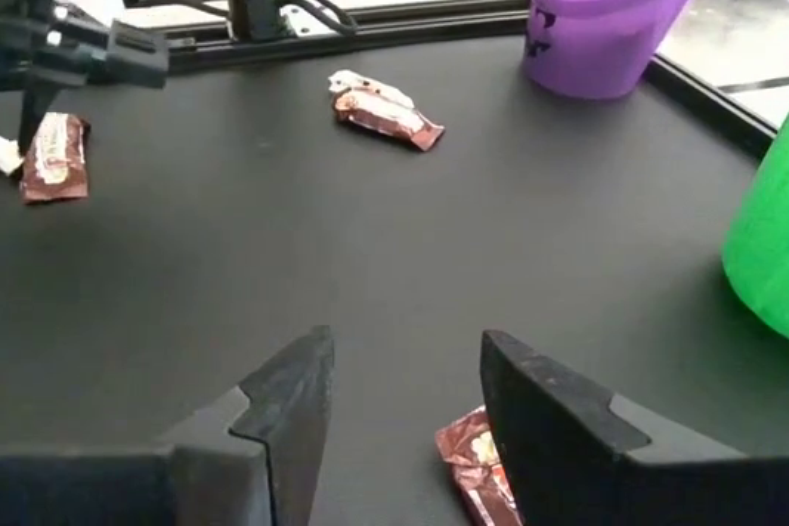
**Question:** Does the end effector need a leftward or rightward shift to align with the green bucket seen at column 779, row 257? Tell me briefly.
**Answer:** Hmm, right.

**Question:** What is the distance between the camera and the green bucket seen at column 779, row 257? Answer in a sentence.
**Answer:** I'd estimate 250 mm.

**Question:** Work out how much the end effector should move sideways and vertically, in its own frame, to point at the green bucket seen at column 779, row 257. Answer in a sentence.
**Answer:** Go 206 mm to the right and 30 mm down.

